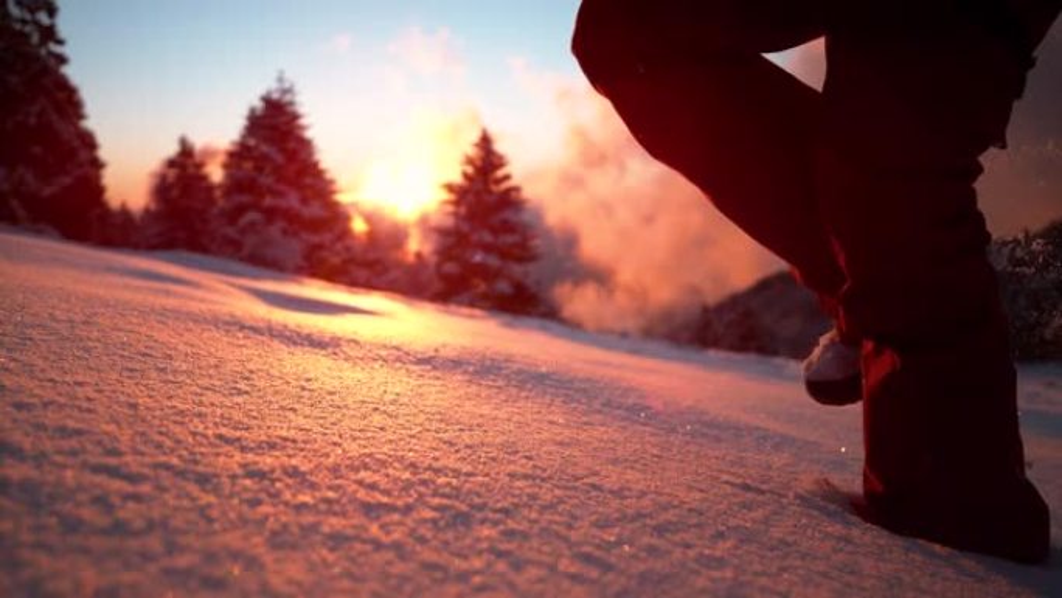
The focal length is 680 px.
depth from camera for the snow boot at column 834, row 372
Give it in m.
approximately 1.360 m
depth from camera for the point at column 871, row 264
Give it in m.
approximately 1.281 m
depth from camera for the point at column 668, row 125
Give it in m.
approximately 1.378 m
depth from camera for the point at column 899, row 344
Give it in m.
approximately 1.276 m
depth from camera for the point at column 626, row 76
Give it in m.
approximately 1.384 m
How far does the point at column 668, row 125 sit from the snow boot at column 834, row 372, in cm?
approximately 59.8 cm
